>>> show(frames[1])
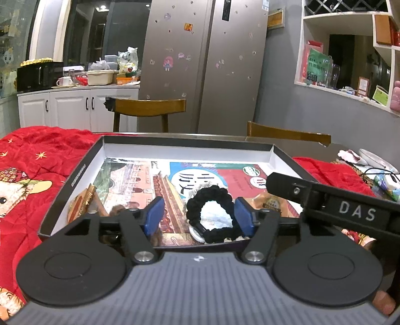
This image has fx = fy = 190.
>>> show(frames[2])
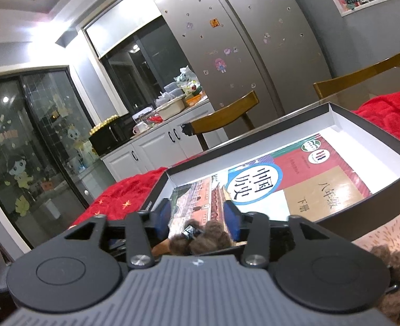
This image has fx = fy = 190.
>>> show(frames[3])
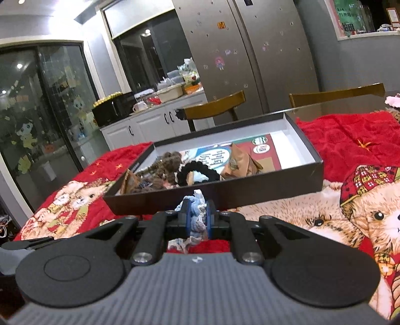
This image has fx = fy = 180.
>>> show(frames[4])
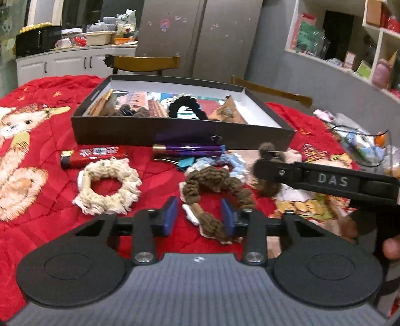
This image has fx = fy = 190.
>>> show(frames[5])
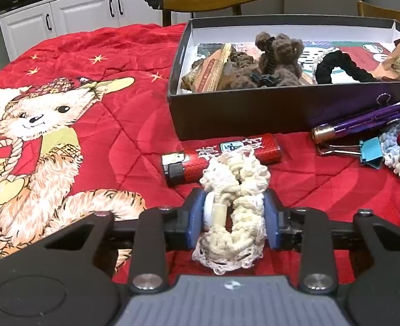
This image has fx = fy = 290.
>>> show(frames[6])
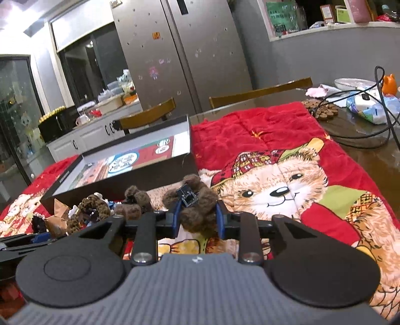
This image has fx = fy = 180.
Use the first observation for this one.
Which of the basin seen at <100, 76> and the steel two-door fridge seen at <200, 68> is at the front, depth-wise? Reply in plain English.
Looking at the basin seen at <100, 76> and the steel two-door fridge seen at <200, 68>, what sits nearer the lens is the steel two-door fridge.

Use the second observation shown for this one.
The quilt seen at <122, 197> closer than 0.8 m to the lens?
Yes

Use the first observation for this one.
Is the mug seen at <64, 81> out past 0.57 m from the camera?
Yes

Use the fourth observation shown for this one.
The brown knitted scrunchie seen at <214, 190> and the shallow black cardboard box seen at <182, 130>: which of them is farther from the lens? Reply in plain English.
When the brown knitted scrunchie seen at <214, 190> and the shallow black cardboard box seen at <182, 130> are compared by camera distance, the farther is the shallow black cardboard box.

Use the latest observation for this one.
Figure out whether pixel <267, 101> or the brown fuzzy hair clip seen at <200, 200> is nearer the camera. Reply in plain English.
Of the two, the brown fuzzy hair clip seen at <200, 200> and pixel <267, 101>, the one nearest the camera is the brown fuzzy hair clip seen at <200, 200>.

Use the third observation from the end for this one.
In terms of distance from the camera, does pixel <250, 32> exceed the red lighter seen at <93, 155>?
Yes

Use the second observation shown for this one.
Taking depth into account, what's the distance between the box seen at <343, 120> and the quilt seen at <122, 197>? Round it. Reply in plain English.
The actual distance between the box seen at <343, 120> and the quilt seen at <122, 197> is close to 0.5 m.

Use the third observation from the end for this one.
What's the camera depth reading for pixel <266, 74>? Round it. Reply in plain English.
Pixel <266, 74> lies at roughly 1.4 m from the camera.

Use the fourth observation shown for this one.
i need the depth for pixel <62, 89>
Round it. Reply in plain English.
In camera coordinates, pixel <62, 89> has a depth of 0.4 m.

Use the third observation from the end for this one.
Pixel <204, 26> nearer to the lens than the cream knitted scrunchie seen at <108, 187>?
No

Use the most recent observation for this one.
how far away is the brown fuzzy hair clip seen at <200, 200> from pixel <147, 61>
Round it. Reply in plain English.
Taking depth into account, pixel <147, 61> and the brown fuzzy hair clip seen at <200, 200> are 1.4 m apart.

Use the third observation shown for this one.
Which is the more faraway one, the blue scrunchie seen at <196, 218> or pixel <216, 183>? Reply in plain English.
Of the two, the blue scrunchie seen at <196, 218> and pixel <216, 183>, the farther is pixel <216, 183>.

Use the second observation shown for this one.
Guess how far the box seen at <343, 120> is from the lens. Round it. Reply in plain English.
The camera's distance to the box seen at <343, 120> comes out to 0.2 m.

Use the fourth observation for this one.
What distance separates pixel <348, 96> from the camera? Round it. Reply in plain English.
The image puts pixel <348, 96> at a depth of 0.7 m.

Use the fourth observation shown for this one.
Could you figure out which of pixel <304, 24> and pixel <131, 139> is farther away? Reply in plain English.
When pixel <304, 24> and pixel <131, 139> are compared by camera distance, the farther is pixel <304, 24>.

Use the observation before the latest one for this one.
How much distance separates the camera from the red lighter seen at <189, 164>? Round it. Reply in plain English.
Seen from the camera, the red lighter seen at <189, 164> lies at a depth of 0.2 m.

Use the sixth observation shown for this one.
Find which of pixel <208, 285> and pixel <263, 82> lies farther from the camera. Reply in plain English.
Looking at pixel <208, 285> and pixel <263, 82>, the one further back is pixel <263, 82>.

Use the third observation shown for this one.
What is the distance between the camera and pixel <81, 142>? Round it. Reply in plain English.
The image puts pixel <81, 142> at a depth of 2.0 m.

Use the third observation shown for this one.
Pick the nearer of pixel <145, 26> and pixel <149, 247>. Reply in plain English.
For pixel <145, 26> versus pixel <149, 247>, closer to the camera is pixel <149, 247>.

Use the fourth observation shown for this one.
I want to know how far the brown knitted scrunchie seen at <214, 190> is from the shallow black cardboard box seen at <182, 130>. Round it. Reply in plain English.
distance from the brown knitted scrunchie seen at <214, 190> to the shallow black cardboard box seen at <182, 130> is roughly 0.1 m

